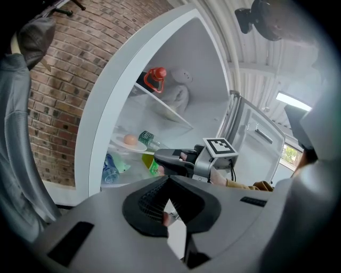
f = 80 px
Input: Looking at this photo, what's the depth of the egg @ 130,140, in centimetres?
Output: 28.0 cm
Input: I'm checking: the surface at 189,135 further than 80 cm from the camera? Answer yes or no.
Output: no
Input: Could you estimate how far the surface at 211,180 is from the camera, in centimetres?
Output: 13.1 cm
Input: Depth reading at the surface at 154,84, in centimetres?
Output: 21.5 cm
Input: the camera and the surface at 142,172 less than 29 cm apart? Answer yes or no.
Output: no
